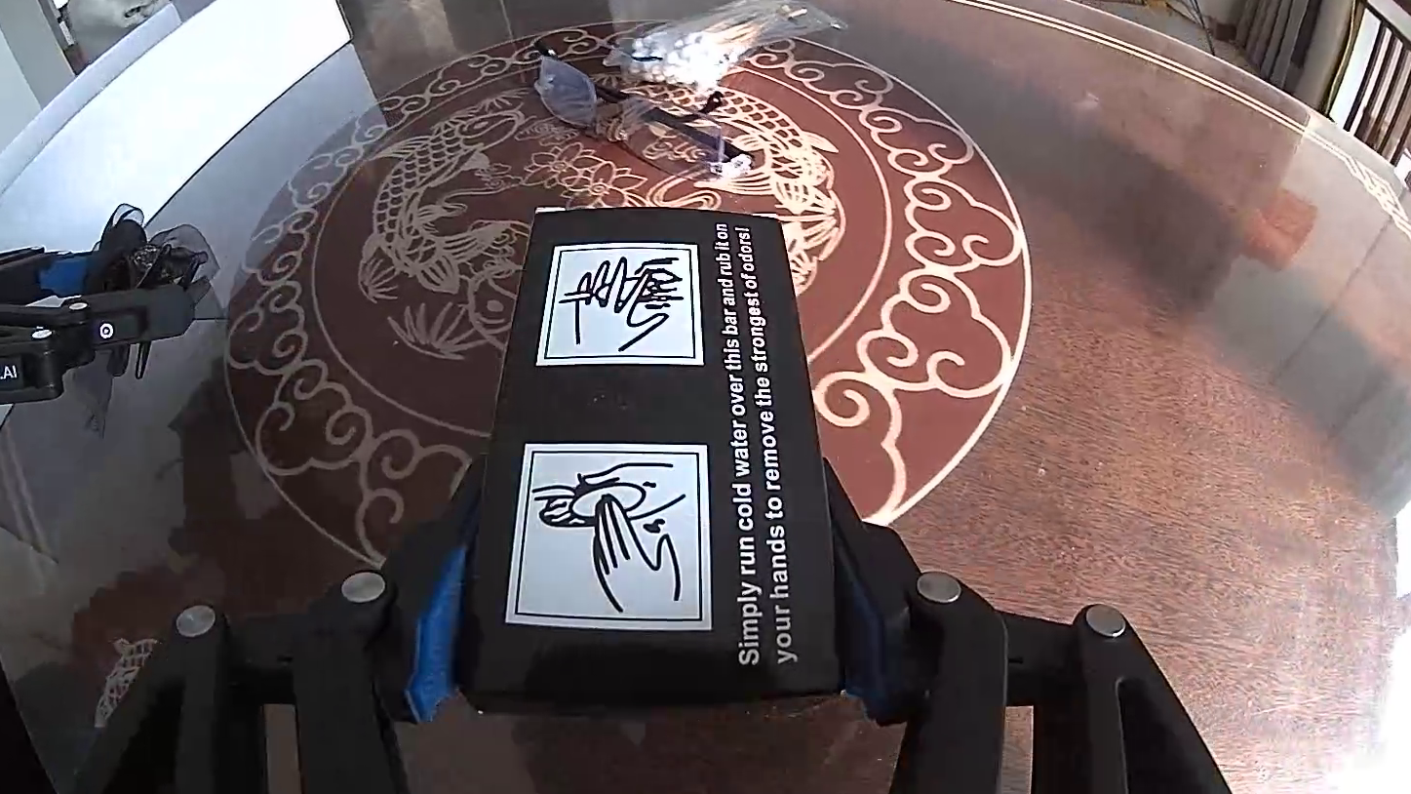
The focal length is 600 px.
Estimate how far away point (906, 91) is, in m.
0.268
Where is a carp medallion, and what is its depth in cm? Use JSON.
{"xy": [416, 215], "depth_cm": 25.4}
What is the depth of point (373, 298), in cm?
22.3
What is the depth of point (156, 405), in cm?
20.5
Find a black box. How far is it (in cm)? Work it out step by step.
Position in the image: (655, 444)
Edge pixels: (483, 462), (822, 456)
Span in pixels = √((822 − 483)² + (462 − 456)²) = 339 px
Actual span ≈ 5.7 cm
Distance from the camera = focal length × actual span ÷ span in pixels = 600 × 5.7 ÷ 339 = 10.1 cm
